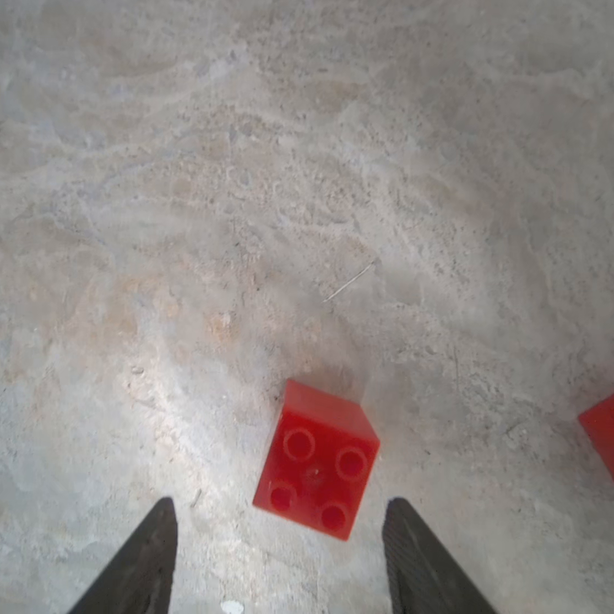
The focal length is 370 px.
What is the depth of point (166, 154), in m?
0.152
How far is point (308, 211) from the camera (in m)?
0.150
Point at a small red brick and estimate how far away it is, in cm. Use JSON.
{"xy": [314, 458], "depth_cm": 11.7}
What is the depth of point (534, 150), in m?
0.144
